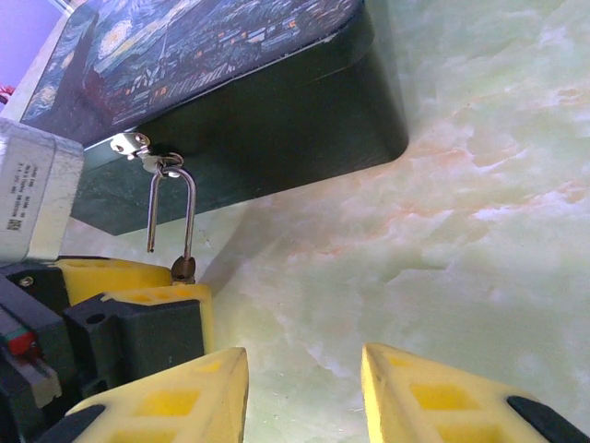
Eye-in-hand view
Query: how far from the painted starry-night box located at (267, 91) are the gripper tips right now
No need to be exact. Tell me briefly.
Result: 4 inches.
